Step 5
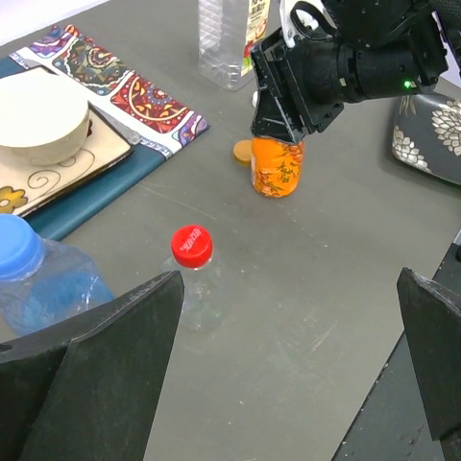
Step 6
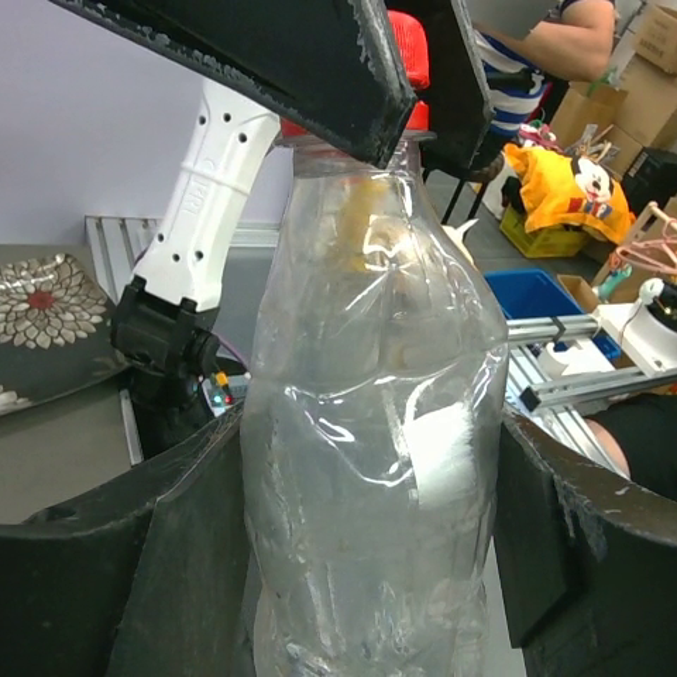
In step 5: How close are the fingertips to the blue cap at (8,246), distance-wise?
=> 14.9 cm
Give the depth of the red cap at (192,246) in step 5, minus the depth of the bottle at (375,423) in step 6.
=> 17.3 cm
